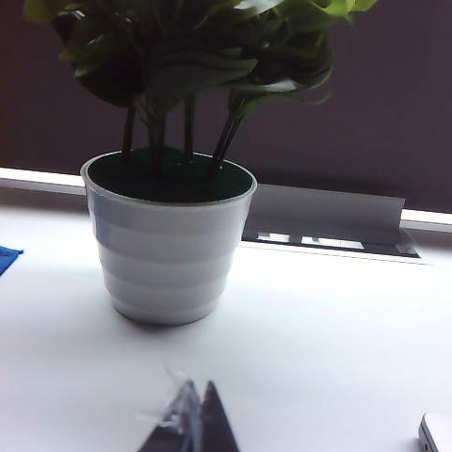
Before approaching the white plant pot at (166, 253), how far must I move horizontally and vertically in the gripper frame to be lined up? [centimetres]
Left 5.4 cm, down 11.3 cm
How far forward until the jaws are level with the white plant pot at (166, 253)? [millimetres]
235 mm
